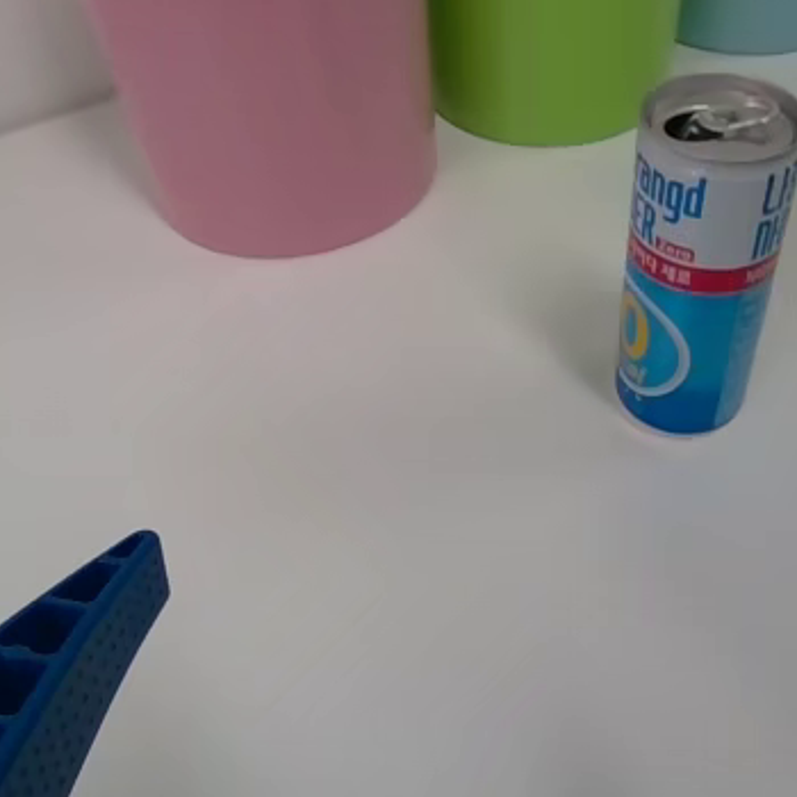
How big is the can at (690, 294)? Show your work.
Real size ~ 13.5 cm
Opposite edges: (663, 432), (734, 77)
Size in the image = sqrt((734 - 663)**2 + (432 - 77)**2) = 362 px
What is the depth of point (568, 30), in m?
0.455
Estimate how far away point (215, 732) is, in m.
0.267
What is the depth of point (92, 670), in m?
0.124
